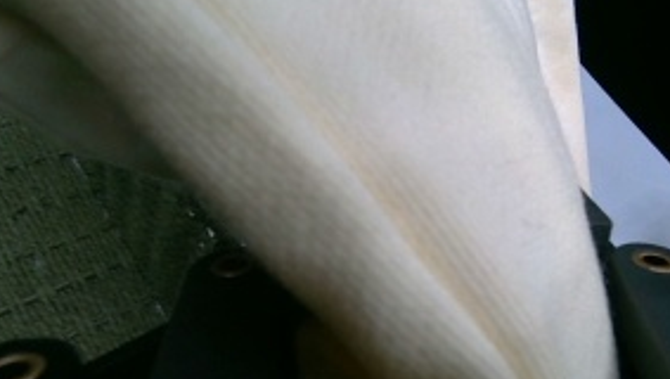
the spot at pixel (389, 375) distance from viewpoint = 2.3 inches.
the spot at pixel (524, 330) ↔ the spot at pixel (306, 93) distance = 1.5 inches.
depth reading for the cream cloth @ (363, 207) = 2.3 inches.
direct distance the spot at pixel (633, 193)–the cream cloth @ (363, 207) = 20.9 inches.
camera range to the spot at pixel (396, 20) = 2.8 inches.
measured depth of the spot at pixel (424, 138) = 2.5 inches.
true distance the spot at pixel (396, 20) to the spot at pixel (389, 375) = 1.8 inches.
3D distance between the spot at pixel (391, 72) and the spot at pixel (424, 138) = 0.4 inches.
